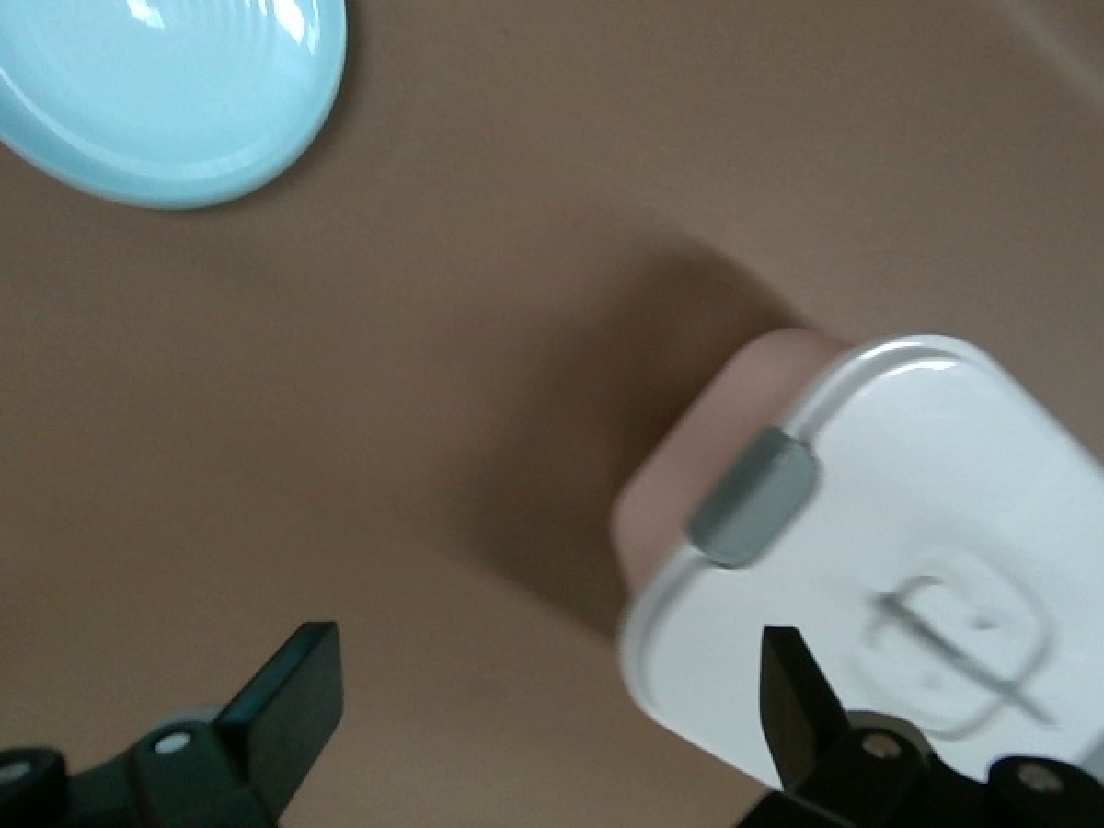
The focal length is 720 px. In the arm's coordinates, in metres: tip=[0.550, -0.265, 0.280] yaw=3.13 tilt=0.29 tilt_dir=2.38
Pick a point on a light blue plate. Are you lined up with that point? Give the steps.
Light blue plate: at (170, 72)
Where the gripper would land: (476, 369)
Error right in the picture ≈ -0.141 m
Error up in the picture ≈ 0.164 m
Picture right, in the arm's axes = (cos(yaw), sin(yaw)) = (cos(3.13), sin(3.13)) = (-1.000, 0.012)
Picture up, in the arm's axes = (-sin(yaw), cos(yaw)) = (-0.012, -1.000)
Move = error right × picture right + error up × picture up = -0.141 × (-1.000, 0.012) + 0.164 × (-0.012, -1.000) = (0.139, -0.166) m
Goal = tip + move = (0.550, -0.265) + (0.139, -0.166) = (0.689, -0.431) m
Length of the move = √(0.139² + (-0.166)²) = 0.217 m
Lined up (within 0.02 m)? 0.217 ≥ 0.02, so no
